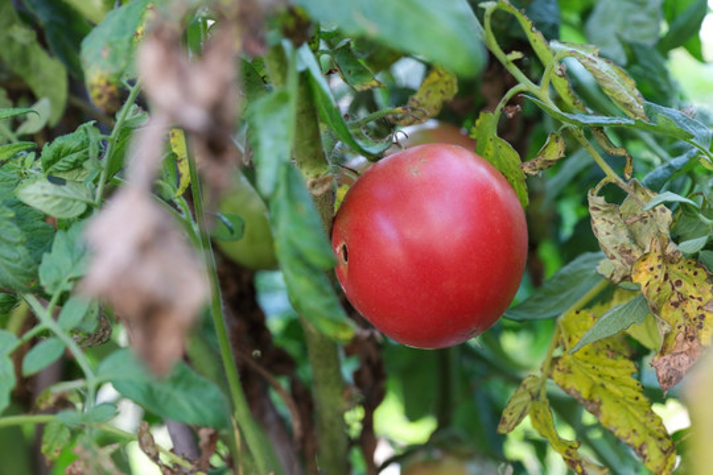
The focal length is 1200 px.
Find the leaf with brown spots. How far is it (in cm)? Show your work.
Pixel: (627, 227)
Endpoints: (614, 283), (638, 182)
Span in pixels = sqrt((638 - 614)^2 + (283 - 182)^2) = 104 px
Physical span ≈ 4.0 cm
Depth = focal length * physical span / span in pixels = 1200 * 4.0 / 104 = 46.2 cm
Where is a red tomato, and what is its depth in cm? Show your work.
Pixel: (429, 244)
Endpoints: (424, 347), (437, 144)
Span in pixels = sqrt((437 - 424)^2 + (347 - 144)^2) = 203 px
Physical span ≈ 7.7 cm
Depth = focal length * physical span / span in pixels = 1200 * 7.7 / 203 = 45.5 cm
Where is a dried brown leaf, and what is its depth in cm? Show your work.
Pixel: (145, 275)
Endpoints: (118, 193), (174, 359)
Span in pixels = sqrt((174 - 118)^2 + (359 - 193)^2) = 175 px
Physical span ≈ 4.2 cm
Depth = focal length * physical span / span in pixels = 1200 * 4.2 / 175 = 28.8 cm
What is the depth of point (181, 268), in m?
0.286
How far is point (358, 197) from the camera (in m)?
0.462
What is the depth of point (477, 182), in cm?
45.9
